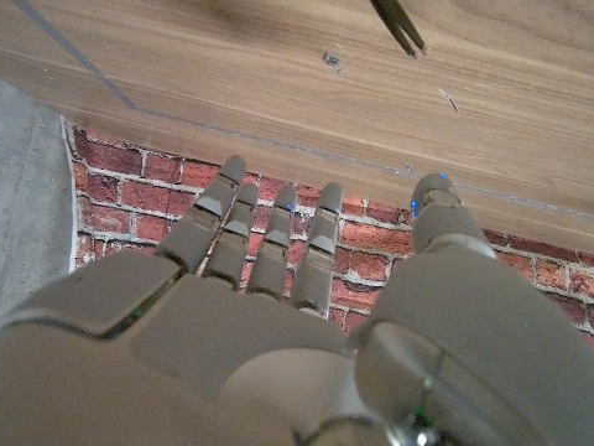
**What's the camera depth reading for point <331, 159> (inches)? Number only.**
17.7

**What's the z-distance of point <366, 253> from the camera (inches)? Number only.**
27.0

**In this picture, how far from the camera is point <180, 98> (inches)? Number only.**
13.5

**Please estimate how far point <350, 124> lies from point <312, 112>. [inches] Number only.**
1.8

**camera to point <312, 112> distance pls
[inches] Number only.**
12.0

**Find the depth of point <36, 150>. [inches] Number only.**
19.5

